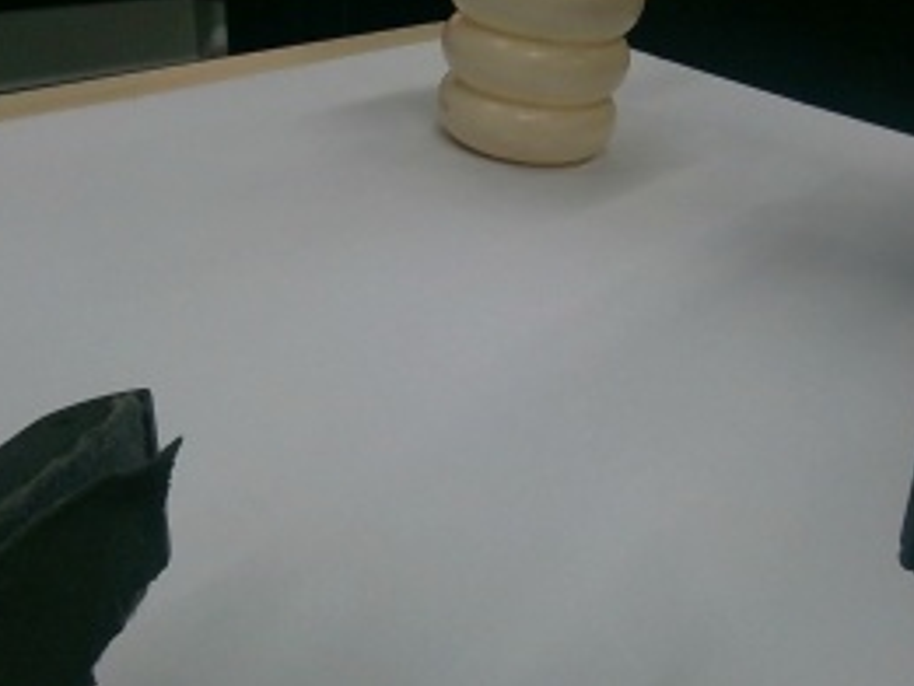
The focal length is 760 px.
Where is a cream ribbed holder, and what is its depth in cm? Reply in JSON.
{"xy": [551, 1], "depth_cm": 35.9}
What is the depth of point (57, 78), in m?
1.613
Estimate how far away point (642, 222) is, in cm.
37.5
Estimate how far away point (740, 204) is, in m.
0.406
